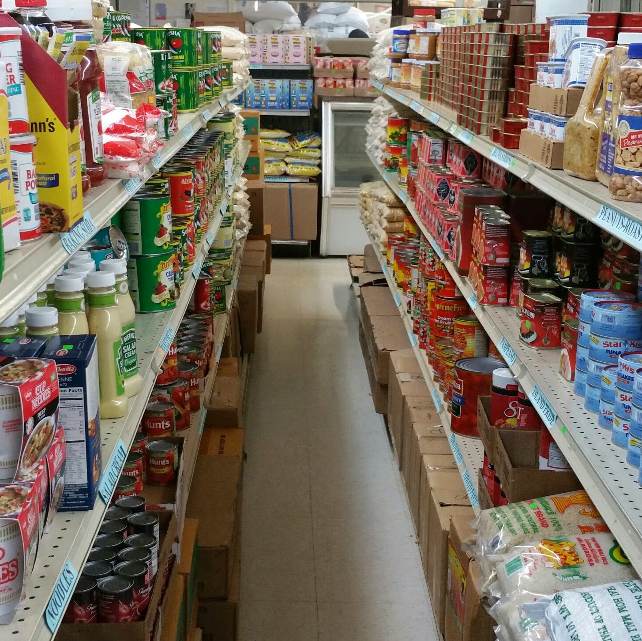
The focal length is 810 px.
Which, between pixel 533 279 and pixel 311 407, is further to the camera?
pixel 311 407

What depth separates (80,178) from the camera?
49.4 inches

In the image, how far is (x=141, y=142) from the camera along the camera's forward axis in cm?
169

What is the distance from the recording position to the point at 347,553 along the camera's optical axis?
3094mm

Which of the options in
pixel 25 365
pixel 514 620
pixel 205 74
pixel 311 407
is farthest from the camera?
pixel 311 407

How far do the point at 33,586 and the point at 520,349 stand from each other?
1.34 meters

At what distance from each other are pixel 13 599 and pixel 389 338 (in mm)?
3251

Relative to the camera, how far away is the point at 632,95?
1.34m

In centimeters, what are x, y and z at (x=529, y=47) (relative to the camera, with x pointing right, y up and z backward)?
(55, 72, -214)

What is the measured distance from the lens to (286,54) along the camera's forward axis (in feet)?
24.2

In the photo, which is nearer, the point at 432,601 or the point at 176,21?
the point at 432,601

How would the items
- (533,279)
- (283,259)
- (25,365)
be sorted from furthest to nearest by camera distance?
(283,259), (533,279), (25,365)

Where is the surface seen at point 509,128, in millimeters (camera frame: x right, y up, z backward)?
(496, 504, -2127)

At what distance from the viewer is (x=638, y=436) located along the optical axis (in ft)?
4.51

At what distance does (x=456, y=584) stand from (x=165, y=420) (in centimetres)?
101

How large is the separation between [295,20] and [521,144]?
6.64m

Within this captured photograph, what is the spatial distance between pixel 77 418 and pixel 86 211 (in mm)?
339

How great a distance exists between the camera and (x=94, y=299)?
4.97 feet

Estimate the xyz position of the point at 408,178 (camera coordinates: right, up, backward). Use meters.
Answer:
(0.46, 0.75, -4.28)

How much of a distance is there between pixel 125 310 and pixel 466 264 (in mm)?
1414

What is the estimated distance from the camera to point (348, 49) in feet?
24.5

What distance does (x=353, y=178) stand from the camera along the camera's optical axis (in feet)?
25.0

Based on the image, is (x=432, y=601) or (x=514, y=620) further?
(x=432, y=601)
